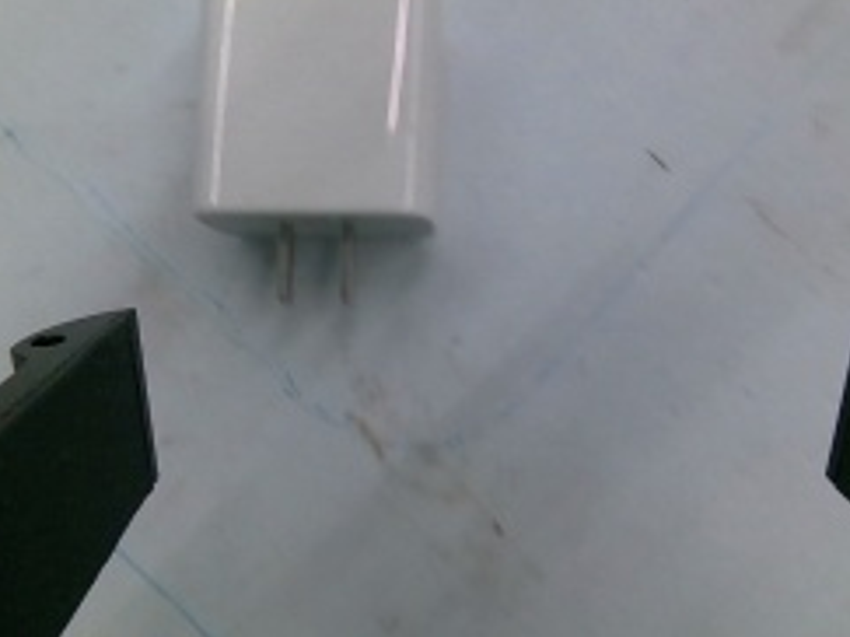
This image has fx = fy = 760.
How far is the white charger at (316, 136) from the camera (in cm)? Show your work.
Actual size ≈ 4.4 cm
Endpoints: (201, 136), (435, 136)
Size in the image = 435 - 201 = 234 px
Depth = focal length × actual size / size in the image = 760 × 4.4 / 234 = 14.3 cm
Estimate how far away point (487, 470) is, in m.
0.161
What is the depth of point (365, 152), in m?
0.140
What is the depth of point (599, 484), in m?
0.159
